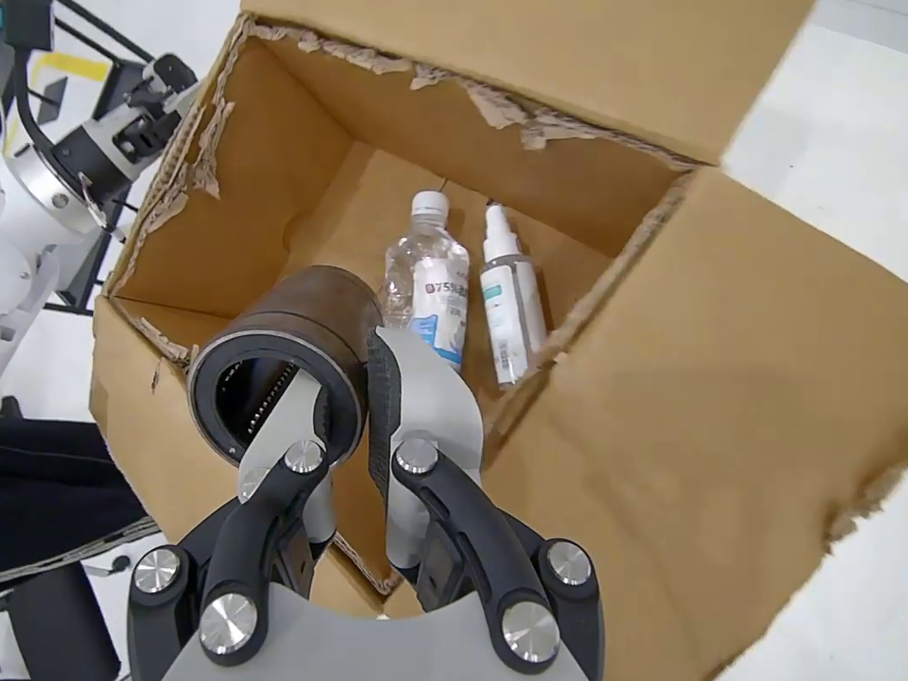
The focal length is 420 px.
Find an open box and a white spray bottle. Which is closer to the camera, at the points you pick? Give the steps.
Open box: at (729, 387), depth ≈ 14.4 cm
White spray bottle: at (506, 309), depth ≈ 29.2 cm
Depths: 14.4 < 29.2
Closer: open box
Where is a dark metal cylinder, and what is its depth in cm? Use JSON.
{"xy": [296, 332], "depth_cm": 11.5}
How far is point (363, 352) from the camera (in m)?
0.128
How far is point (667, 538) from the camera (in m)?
0.156
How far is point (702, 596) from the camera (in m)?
0.153
